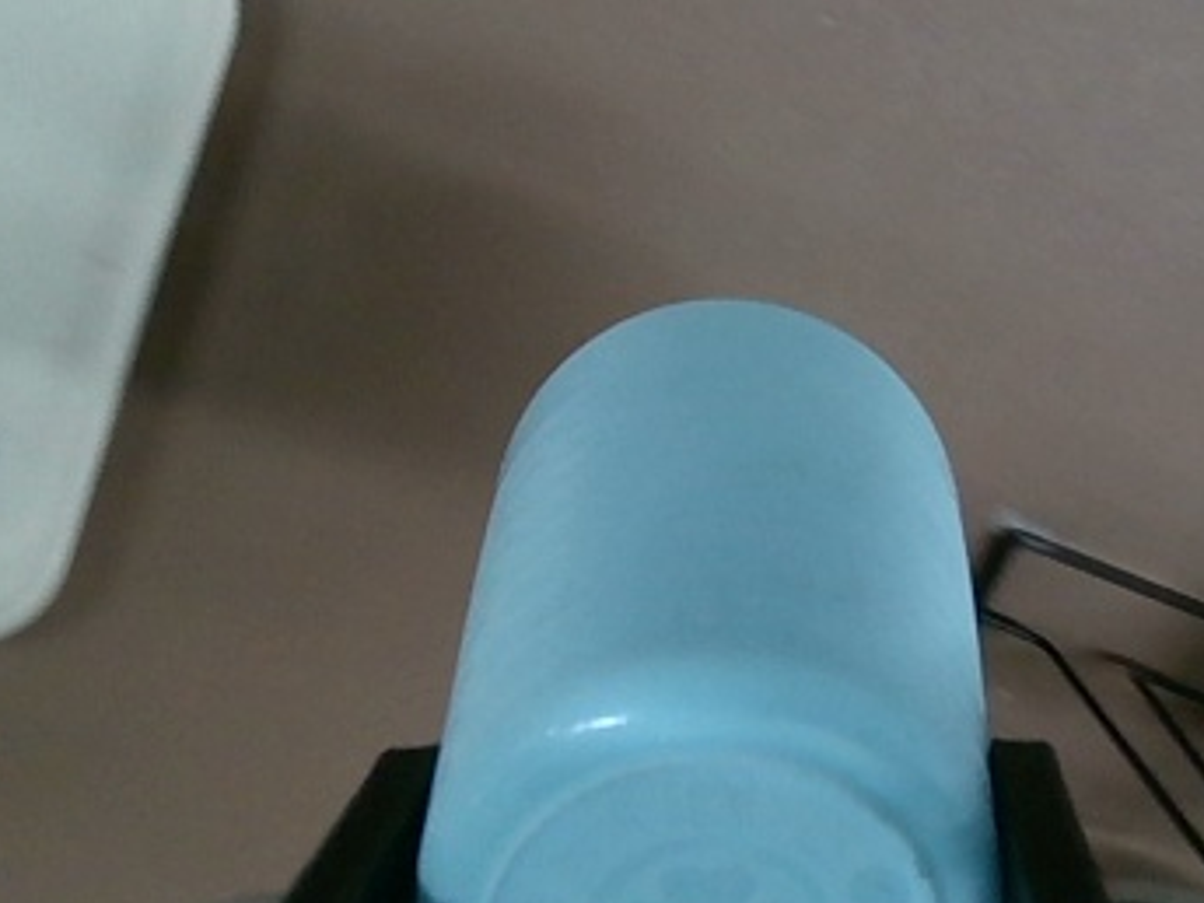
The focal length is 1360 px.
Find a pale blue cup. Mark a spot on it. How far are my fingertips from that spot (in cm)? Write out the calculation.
Where the fingertips would meet: at (720, 804), depth ~ 16.4 cm
Pale blue cup: at (712, 845), depth ~ 12.7 cm
Ahead = object depth - fingertip depth = 12.7 - 16.4 = -3.7 cm
Right of the fingertips ~ 0.2 cm
Down from the fingertips ~ -1.0 cm
Total distance = sqrt(ahead**2 + right**2 + down**2) = sqrt((-3.7)**2 + 0.2**2 + (-1.0)**2) = 3.8 cm
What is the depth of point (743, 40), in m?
0.376
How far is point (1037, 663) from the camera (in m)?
0.427
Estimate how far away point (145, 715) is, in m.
0.396
